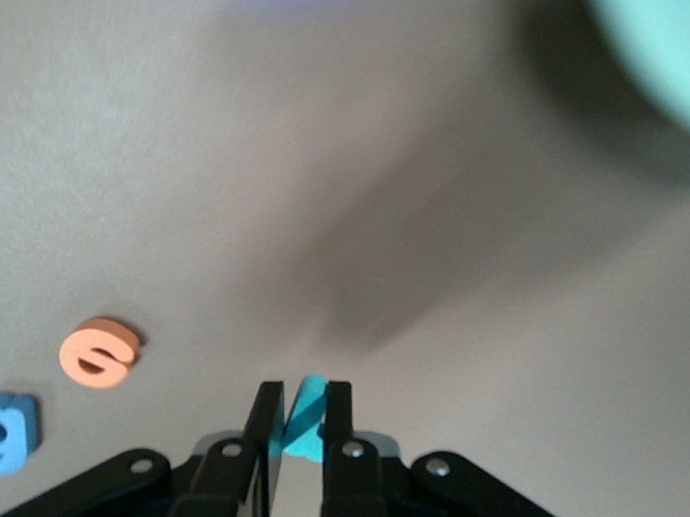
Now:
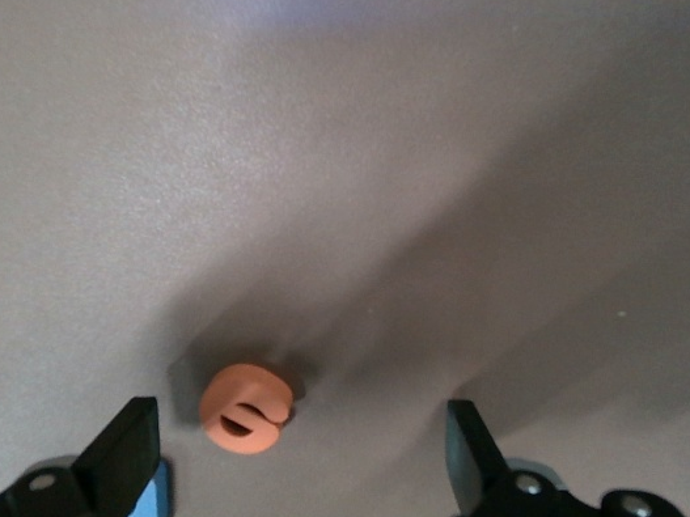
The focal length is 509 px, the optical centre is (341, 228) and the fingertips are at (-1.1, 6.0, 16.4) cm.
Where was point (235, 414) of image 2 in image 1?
[90, 357]
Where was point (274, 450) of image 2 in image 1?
[124, 385]
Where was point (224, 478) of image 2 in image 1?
[83, 409]
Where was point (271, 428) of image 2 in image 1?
[120, 367]
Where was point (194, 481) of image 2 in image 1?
[58, 412]
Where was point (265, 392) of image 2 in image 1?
[115, 339]
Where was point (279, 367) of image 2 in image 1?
[128, 319]
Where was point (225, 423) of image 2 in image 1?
[82, 364]
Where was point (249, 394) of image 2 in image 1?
[102, 341]
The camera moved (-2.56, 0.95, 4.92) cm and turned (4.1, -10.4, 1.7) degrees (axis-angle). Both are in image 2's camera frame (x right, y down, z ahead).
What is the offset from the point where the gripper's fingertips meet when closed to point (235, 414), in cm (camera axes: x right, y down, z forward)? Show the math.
In image 1: (90, 357)
Lens distortion: small
With the camera's turn undone = (90, 357) rotated by (-4.1, 10.4, -1.7) degrees = (197, 392)
Parallax in x = 197 - 235 = -38 px
Pixels from centre = 197 - 341 = -144 px
Depth = (focal length · move right - pixels from centre · move ahead) / parallax = (509 · (-2.56) - (-144) · 4.92) / (-38) = (-1303.04 - (-708.48)) / (-38) = -594.56 / (-38) = 15.6 cm
Right of the camera = (x - centre x) · depth / focal length = (235 - 341) · 15.6 / 509 = -3.2 cm
Down from the camera = (y - centre y) · depth / focal length = (414 - 228) · 15.6 / 509 = 5.7 cm
Offset = (right, down, depth) - fingertips = (-3.2, 5.7, 15.6) - (-1.1, 6.0, 16.4) = (-2.1, -0.3, -0.8) cm
Between the fingers? maybe
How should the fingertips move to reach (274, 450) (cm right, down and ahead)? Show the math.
In image 1: (124, 385)
Lens distortion: small
With the camera's turn undone = (124, 385) rotated by (-4.1, 10.4, -1.7) degrees = (228, 420)
Parallax in x = 228 - 274 = -46 px
Pixels from centre = 228 - 341 = -113 px
Depth = (focal length · move right - pixels from centre · move ahead) / parallax = (509 · (-2.56) - (-113) · 4.92) / (-46) = (-1303.04 - (-555.96)) / (-46) = -747.08 / (-46) = 16.2 cm
Right of the camera = (x - centre x) · depth / focal length = (274 - 341) · 16.2 / 509 = -2.1 cm
Down from the camera = (y - centre y) · depth / focal length = (450 - 228) · 16.2 / 509 = 7.1 cm
Offset = (right, down, depth) - fingertips = (-2.1, 7.1, 16.2) - (-1.1, 6.0, 16.4) = (-1.0, 1.1, -0.2) cm
Between the fingers? maybe
